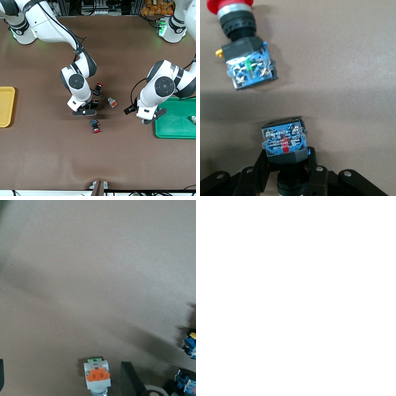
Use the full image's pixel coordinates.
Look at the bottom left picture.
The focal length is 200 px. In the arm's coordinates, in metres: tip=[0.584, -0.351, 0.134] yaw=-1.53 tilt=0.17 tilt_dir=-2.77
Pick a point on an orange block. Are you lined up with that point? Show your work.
Orange block: at (98, 376)
Going straight down, the gripper lands at: (62, 316)
Gap right in the image ≈ 0.049 m
Gap up in the image ≈ -0.088 m
Image right, in the arm's axes = (cos(yaw), sin(yaw)) = (cos(-1.53), sin(-1.53)) = (0.041, -0.999)
Image up, in the arm's axes = (-sin(yaw), cos(yaw)) = (0.999, 0.041)
Move = gap right × image right + gap up × image up = 0.049 × (0.041, -0.999) + (-0.088) × (0.999, 0.041) = (-0.086, -0.053) m
New position = tip + move = (0.584, -0.351) + (-0.086, -0.053) = (0.498, -0.404) m
Distance to move = √((-0.086)² + (-0.053)²) = 0.101 m
Lined up (within 0.02 m)? 0.101 ≥ 0.02, so no
